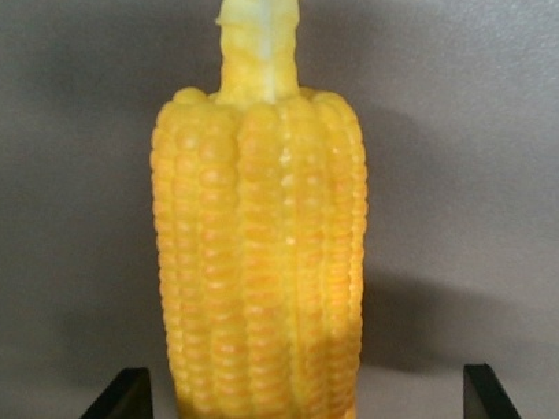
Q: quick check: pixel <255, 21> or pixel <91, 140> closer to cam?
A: pixel <255, 21>
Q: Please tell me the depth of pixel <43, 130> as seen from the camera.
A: 6 inches
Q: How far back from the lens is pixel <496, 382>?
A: 5 inches
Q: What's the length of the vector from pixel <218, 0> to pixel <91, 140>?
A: 2 inches
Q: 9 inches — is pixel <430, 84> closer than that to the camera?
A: yes
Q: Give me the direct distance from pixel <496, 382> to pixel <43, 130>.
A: 6 inches
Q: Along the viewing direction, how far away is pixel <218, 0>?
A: 5 inches
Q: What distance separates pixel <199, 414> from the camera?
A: 5 inches
